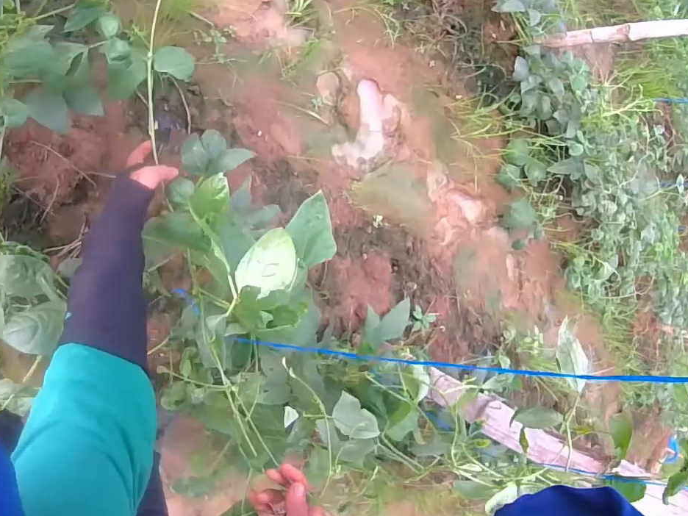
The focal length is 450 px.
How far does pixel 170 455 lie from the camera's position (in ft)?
2.970

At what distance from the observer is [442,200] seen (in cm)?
133.2

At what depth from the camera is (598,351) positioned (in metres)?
2.295

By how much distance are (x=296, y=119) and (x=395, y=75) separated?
32.2 cm

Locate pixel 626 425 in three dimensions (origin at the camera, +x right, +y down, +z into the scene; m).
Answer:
(0.311, 0.172, 0.393)

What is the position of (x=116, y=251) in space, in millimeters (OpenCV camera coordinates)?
(-214, -7, 392)

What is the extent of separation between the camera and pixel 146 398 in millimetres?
323

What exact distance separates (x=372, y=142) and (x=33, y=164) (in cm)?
78.8

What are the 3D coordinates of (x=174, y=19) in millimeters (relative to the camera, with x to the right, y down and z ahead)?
(-321, -483, 767)

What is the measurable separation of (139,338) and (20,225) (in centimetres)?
42.9

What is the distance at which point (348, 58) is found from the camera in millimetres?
1041

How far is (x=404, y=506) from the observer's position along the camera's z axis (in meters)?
1.392

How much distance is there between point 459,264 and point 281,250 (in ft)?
3.375

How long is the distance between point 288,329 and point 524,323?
142.7 cm

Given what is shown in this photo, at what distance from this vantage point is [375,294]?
1.049 meters

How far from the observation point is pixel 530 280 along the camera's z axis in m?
1.637

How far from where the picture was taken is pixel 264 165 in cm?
87.1
